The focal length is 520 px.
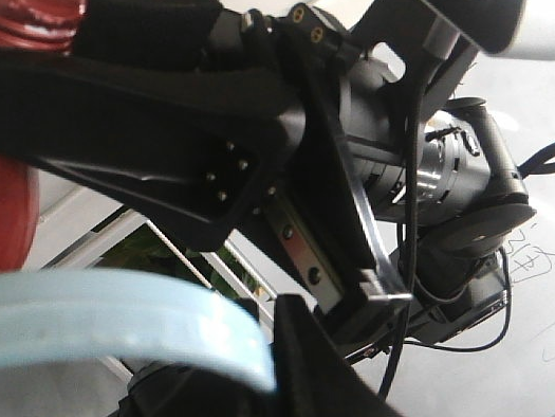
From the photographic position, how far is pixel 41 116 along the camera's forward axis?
12.9 cm

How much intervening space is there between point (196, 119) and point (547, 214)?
127.4 cm

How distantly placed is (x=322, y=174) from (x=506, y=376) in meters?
1.436

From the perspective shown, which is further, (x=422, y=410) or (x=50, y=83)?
(x=422, y=410)

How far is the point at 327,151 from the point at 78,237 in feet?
4.705

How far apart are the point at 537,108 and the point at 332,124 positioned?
3.712 ft

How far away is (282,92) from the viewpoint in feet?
0.509

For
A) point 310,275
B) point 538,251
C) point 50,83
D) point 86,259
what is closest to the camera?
point 50,83

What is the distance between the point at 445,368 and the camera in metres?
1.364

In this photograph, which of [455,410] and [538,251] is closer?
[538,251]

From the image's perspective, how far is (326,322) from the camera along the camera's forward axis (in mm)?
157

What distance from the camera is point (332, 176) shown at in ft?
0.527

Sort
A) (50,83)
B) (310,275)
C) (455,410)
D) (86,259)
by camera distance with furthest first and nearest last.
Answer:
1. (455,410)
2. (86,259)
3. (310,275)
4. (50,83)

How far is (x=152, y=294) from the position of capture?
0.076 metres

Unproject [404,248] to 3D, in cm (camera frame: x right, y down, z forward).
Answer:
(6.3, 2.0, 26.2)

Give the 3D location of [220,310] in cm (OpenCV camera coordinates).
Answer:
(-0.9, 1.7, 8.6)

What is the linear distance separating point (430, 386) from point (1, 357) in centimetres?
145.1

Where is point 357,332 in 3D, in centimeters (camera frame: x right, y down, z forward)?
(2.3, 3.5, 14.9)

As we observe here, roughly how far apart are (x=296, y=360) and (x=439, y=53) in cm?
14.4

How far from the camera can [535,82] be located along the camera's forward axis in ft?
3.677

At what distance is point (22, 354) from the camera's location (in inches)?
2.71

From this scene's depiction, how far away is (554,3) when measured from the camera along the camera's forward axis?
0.148 m

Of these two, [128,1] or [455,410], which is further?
[455,410]
